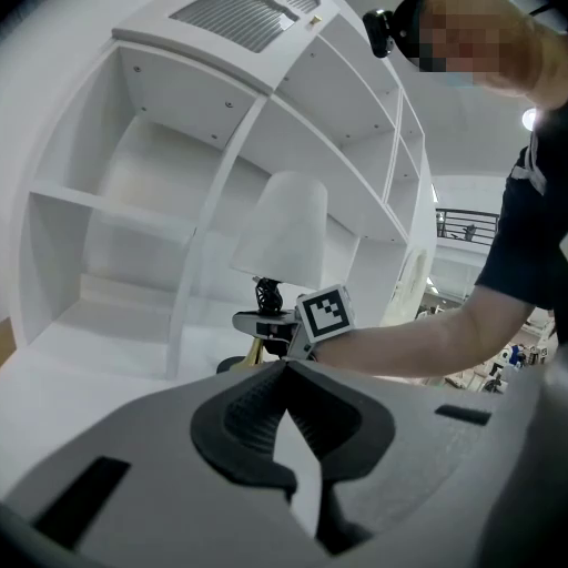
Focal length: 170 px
A grasp on the shade requires a jaw opening of about 4.6 inches.
The shade sits 8.6 inches from the camera.
